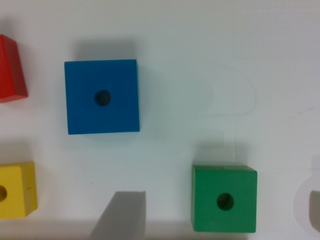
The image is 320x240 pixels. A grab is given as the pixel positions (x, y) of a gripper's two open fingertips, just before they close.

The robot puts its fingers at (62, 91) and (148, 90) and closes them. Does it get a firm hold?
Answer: Yes

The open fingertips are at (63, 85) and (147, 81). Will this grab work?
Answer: Yes

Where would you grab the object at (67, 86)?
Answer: [[61, 99], [149, 97]]

